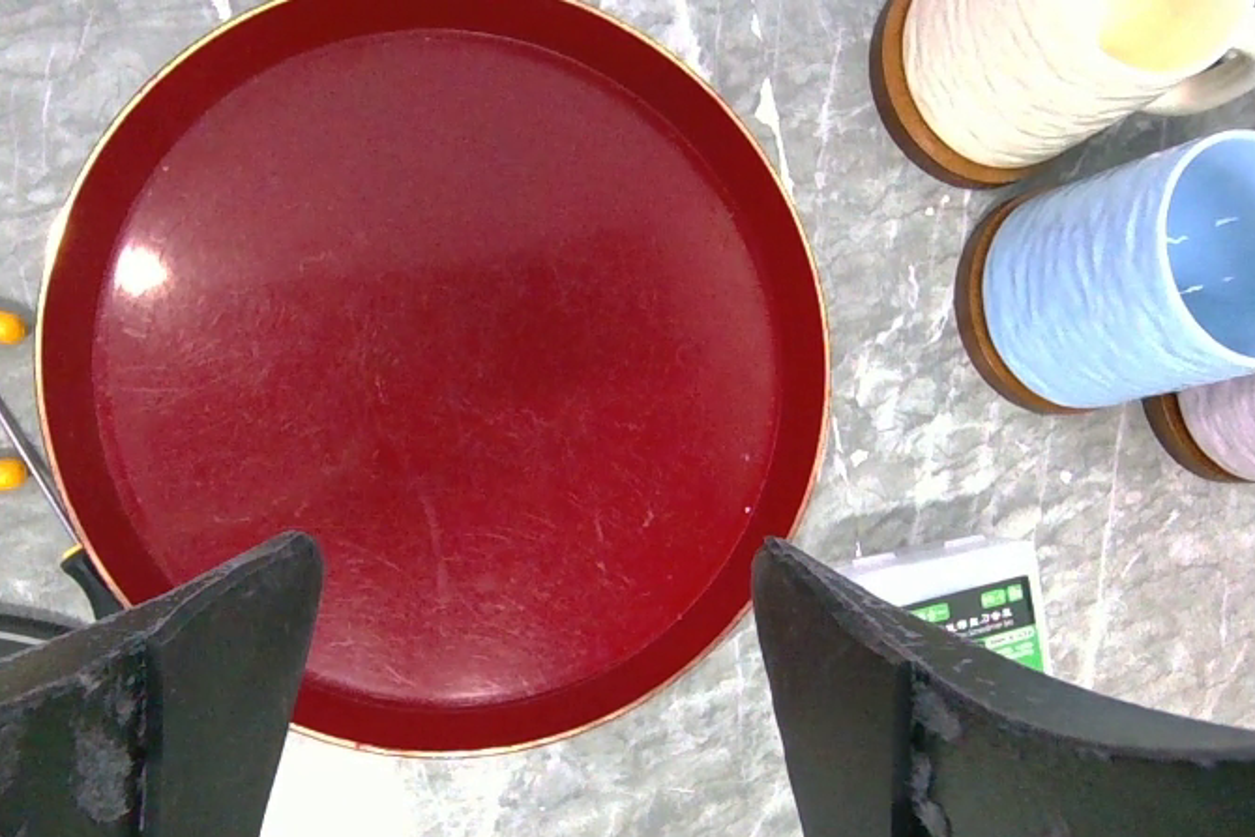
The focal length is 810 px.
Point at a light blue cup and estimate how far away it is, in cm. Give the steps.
Position in the image: (1166, 279)
Edges: (1145, 157), (1196, 383)
Span in pixels = sqrt((1196 - 1145)^2 + (383 - 157)^2) = 232 px
True span ≈ 8.7 cm
Depth = focal length * true span / span in pixels = 810 * 8.7 / 232 = 30.4 cm
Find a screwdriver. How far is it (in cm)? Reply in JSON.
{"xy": [79, 566], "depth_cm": 29.2}
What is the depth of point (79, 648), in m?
0.090
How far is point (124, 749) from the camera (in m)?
0.084
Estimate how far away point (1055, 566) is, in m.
0.390
